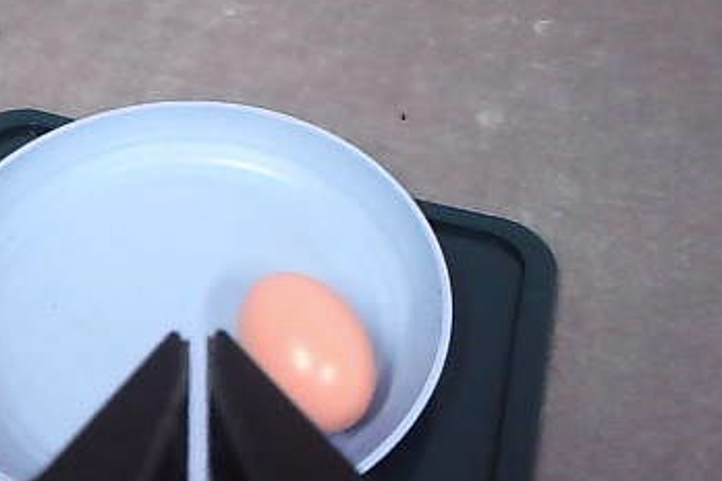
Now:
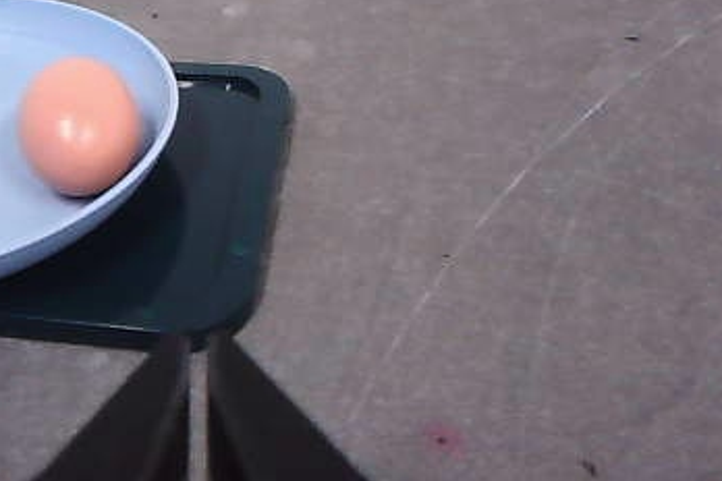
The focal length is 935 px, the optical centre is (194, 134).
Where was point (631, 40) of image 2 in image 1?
out of view
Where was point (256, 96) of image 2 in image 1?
[519, 265]
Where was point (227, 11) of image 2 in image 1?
[481, 119]
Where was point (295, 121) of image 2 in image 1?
[559, 300]
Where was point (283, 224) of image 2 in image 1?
[547, 451]
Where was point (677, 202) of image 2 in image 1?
out of view
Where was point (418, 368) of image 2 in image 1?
out of view
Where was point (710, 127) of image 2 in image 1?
out of view
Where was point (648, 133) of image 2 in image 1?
out of view
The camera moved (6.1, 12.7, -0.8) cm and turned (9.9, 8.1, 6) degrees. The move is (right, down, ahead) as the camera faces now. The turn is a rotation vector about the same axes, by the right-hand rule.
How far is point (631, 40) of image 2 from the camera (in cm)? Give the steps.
In image 1: out of view, so can't triangulate
Depth ≈ 44.3 cm
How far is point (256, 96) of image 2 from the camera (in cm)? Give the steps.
In image 1: (519, 265)
Lens distortion: small
With the camera's turn undone = (519, 265) rotated by (-9.9, -8.1, -6) degrees = (406, 398)
Parallax in y = 398 - 96 = 302 px
Pixels from centre = 398 - 134 = 264 px
Depth = (focal length × move down - pixels from centre × move ahead) / parallax = (935 × 12.7 - 264 × (-0.8)) / 302 = (11874.5 - (-211.2)) / 302 = 12085.7 / 302 = 40.0 cm
